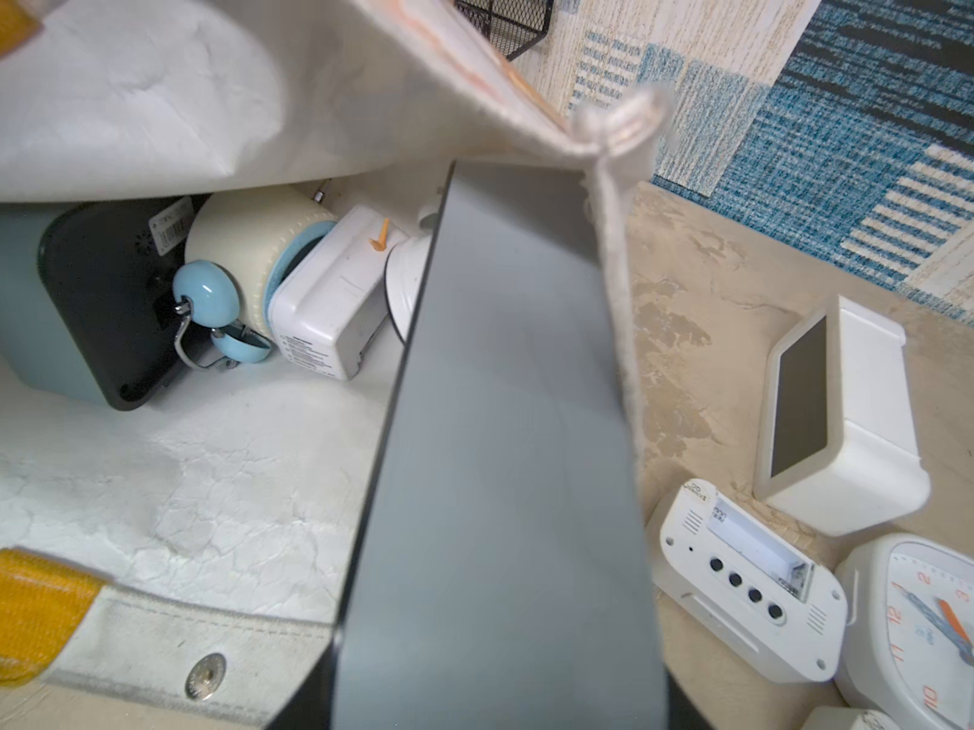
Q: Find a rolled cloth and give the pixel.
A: Not in the image
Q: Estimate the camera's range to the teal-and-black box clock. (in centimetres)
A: 16.0
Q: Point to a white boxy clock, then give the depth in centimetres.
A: (x=335, y=289), 22.9 cm
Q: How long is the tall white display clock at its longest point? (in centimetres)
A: 14.0
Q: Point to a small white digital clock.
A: (x=746, y=582)
